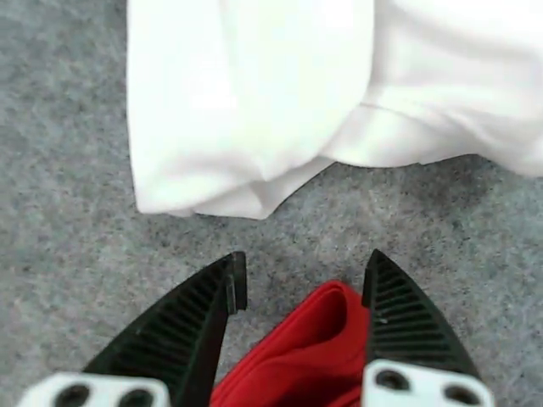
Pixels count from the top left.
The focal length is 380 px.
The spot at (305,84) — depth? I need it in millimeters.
91
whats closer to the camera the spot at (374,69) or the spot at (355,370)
spot at (374,69)
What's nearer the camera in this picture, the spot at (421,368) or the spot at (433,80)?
spot at (421,368)
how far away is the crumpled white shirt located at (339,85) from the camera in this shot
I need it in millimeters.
93
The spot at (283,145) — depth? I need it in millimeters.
92
